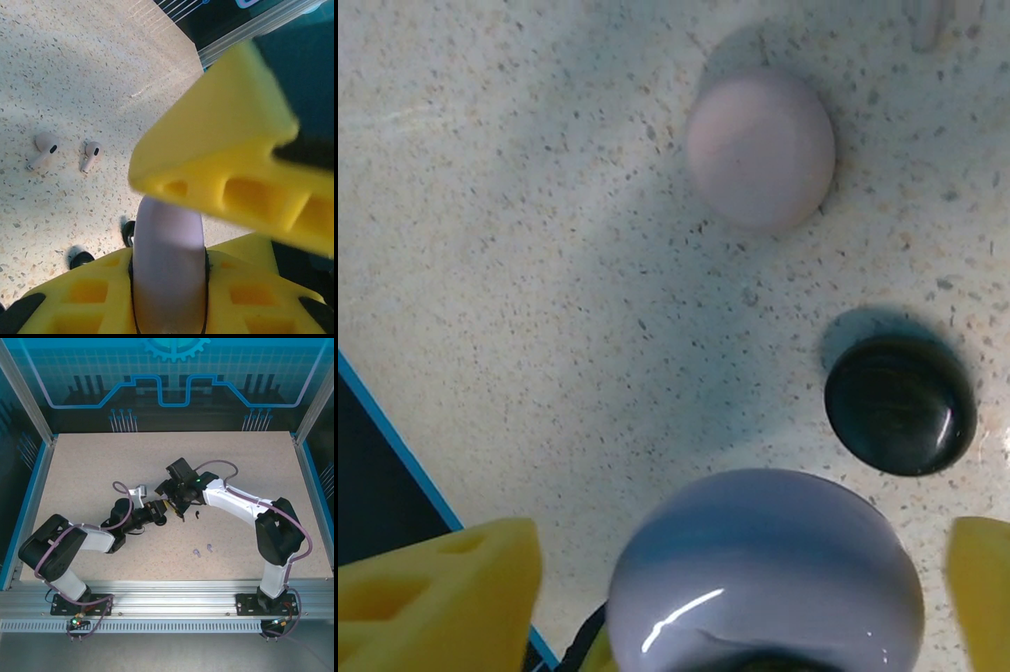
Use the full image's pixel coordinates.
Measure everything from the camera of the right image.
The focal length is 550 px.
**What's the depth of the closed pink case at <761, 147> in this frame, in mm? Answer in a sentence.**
It's about 159 mm away.

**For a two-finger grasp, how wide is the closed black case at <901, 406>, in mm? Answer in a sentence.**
I'd estimate 46 mm.

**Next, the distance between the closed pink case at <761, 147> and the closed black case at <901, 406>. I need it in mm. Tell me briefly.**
Best guess: 89 mm.

